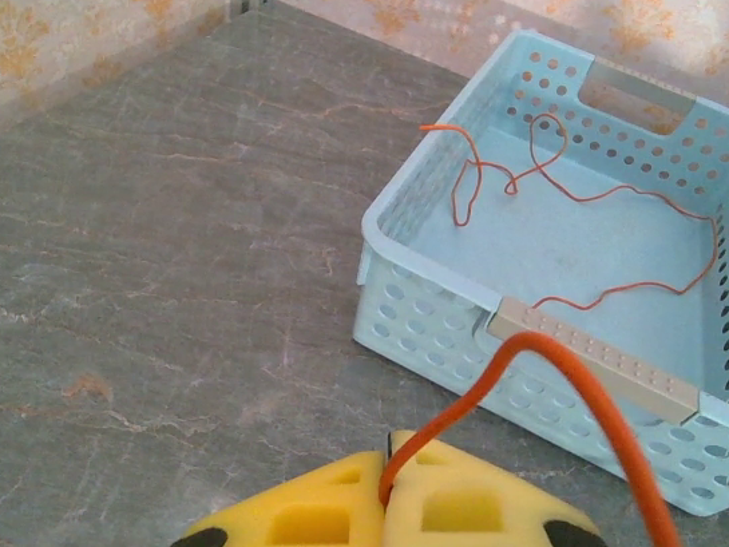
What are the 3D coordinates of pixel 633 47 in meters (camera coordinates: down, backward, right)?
(-0.193, -0.438, 0.230)

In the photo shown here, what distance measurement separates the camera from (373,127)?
1.375ft

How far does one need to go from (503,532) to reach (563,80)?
0.410 m

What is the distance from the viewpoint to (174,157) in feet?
1.152

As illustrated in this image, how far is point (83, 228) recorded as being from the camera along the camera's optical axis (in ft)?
0.974

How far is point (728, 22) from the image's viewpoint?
1.313ft

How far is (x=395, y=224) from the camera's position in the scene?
259 mm

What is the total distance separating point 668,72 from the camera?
0.439 metres

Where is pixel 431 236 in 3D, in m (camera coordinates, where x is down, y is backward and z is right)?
(-0.024, -0.341, 0.044)

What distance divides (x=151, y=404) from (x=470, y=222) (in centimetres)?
22.7

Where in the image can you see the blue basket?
(413, 202)

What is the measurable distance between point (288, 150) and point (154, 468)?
235mm

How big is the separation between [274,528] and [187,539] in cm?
1.1

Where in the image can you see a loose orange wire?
(581, 199)

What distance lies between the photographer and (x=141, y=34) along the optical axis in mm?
451

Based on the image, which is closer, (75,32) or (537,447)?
(537,447)

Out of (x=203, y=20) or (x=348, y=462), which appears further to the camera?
(x=203, y=20)

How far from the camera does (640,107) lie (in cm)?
46.0

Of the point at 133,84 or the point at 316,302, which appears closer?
the point at 316,302
